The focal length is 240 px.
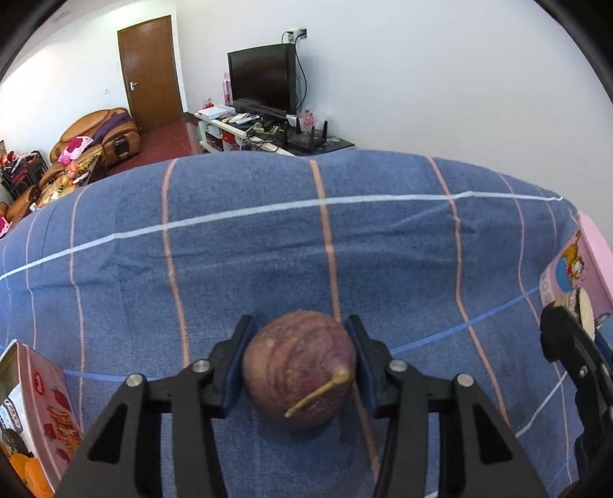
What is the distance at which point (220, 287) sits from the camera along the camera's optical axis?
0.12 meters

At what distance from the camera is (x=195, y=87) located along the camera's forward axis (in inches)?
89.28

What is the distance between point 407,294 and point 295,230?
3.07 inches

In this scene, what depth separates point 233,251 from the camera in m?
0.12

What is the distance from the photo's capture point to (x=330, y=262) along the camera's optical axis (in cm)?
12.8

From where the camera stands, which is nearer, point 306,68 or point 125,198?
point 125,198

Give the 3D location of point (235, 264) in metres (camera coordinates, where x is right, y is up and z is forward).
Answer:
(-0.035, -0.001, 0.125)

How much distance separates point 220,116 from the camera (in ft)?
4.75

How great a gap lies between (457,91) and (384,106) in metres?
0.36

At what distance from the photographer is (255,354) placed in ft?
0.26

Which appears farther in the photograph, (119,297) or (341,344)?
(119,297)

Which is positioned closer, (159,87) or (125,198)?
(125,198)

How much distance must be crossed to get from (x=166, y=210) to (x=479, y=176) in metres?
0.23

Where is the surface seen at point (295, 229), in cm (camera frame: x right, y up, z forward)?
(-0.3, 1.8, 12.5)

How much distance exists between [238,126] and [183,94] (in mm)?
2791

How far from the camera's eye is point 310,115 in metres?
1.06

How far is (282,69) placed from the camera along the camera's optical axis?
37.20 inches

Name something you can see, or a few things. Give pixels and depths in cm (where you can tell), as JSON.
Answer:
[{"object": "pink-sided metal tin", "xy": [42, 387]}, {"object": "dry tan stem", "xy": [318, 392], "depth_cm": 6.9}]
